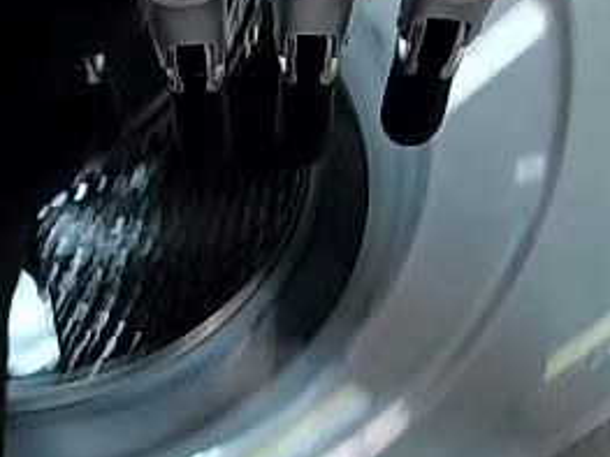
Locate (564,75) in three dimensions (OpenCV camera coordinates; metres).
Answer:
(0.101, -0.059, 0.307)

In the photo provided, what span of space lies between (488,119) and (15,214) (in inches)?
9.89

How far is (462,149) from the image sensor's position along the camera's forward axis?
0.31 metres

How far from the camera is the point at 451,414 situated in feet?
1.38

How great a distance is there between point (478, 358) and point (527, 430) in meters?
0.11

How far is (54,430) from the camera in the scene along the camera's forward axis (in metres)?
0.37

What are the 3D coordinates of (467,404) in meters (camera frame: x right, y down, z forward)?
(0.093, 0.102, 0.421)

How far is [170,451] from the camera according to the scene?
1.255ft

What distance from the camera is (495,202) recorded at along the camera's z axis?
33.5 centimetres

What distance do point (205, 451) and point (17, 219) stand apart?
0.32 m

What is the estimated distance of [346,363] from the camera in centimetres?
37.0

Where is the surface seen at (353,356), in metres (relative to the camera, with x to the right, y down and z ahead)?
(0.024, 0.065, 0.369)

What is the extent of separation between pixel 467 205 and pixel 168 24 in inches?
8.04

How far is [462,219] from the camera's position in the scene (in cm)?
33.5

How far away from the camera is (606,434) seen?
1.787ft

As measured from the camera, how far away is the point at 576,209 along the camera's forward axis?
35.7 centimetres
